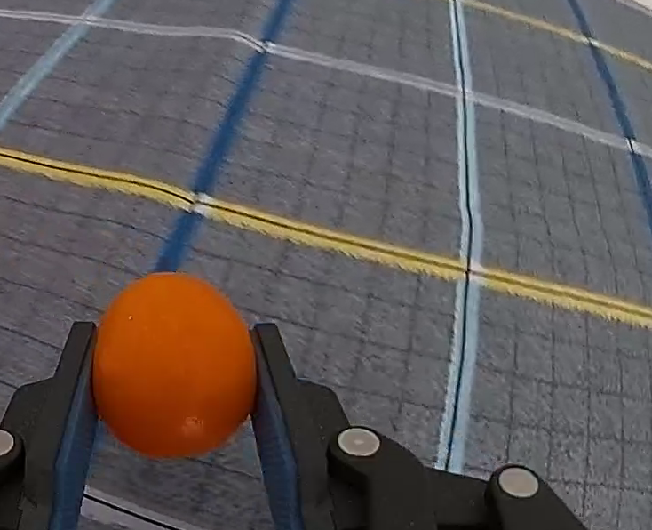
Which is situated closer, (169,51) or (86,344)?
(86,344)

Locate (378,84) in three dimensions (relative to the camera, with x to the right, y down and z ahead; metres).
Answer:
(0.028, -0.085, 0.254)

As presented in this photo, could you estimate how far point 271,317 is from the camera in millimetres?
174

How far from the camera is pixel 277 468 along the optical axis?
0.284ft

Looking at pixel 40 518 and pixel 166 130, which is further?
pixel 166 130

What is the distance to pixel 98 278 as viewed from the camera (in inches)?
6.69

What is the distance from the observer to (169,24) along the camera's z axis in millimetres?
261

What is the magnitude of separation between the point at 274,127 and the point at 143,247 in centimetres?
8.1

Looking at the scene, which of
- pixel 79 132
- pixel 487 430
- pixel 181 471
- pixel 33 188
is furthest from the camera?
pixel 79 132

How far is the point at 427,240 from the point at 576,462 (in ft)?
0.322

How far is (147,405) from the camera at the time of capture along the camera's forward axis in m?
0.095

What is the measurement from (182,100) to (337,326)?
12.3 cm

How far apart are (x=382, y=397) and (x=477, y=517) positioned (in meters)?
0.090

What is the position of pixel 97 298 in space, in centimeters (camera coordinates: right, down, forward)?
(-7.3, 1.2, 16.6)

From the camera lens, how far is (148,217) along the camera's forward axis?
187 millimetres

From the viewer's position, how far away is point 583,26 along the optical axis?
34.1 centimetres

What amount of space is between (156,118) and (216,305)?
0.460 ft

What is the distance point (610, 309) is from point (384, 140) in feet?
0.395

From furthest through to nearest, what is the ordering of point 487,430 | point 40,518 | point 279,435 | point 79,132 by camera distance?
point 79,132
point 487,430
point 279,435
point 40,518

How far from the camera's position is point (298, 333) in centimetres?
17.3

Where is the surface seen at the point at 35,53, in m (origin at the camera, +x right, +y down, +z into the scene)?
(-0.145, -0.108, 0.234)

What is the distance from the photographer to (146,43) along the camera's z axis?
0.815 feet

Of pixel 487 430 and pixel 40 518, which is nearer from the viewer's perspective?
pixel 40 518
